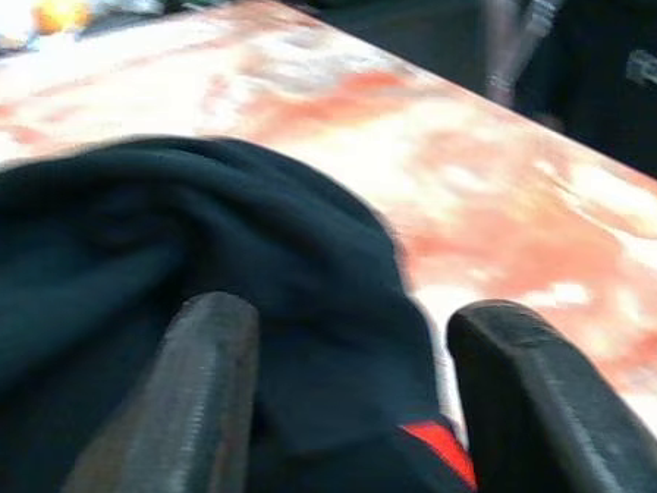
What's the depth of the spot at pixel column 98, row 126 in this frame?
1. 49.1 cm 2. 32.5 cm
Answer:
1. 49.1 cm
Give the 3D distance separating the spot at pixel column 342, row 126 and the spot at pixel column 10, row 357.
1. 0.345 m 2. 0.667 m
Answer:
1. 0.345 m
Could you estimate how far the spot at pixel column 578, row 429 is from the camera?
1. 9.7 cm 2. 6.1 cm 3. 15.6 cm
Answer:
2. 6.1 cm
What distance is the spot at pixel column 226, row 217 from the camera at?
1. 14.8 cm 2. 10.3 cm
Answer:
1. 14.8 cm
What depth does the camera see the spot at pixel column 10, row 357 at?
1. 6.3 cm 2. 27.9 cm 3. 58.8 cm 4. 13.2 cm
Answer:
4. 13.2 cm
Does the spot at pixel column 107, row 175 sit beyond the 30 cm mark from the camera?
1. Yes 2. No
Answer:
2. No
